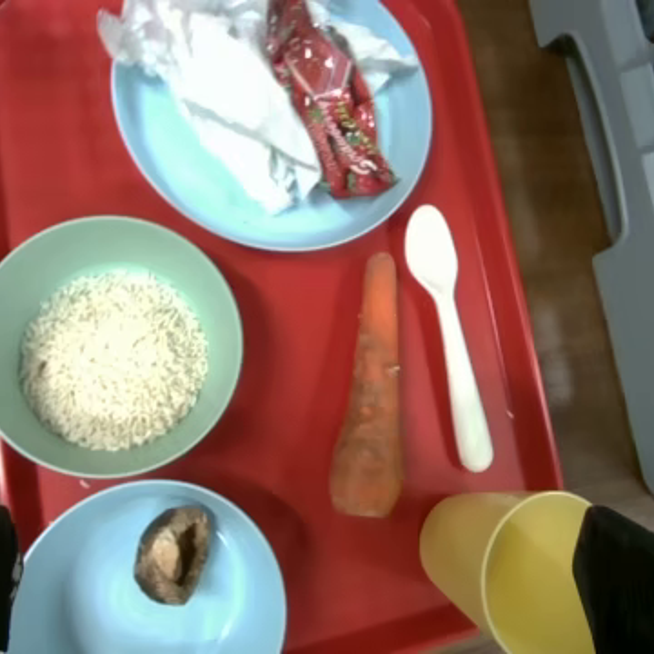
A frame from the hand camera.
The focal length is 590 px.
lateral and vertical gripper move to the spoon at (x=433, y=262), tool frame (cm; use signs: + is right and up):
[+7.8, -4.8]
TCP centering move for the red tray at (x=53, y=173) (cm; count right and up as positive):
[-13.4, +0.8]
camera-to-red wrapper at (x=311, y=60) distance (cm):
33.5
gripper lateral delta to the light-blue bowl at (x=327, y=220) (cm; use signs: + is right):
+1.5
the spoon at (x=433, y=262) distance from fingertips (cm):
27.9
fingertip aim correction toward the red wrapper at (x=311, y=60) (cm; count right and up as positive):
[+0.5, +6.2]
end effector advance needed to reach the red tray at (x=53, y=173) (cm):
25.1
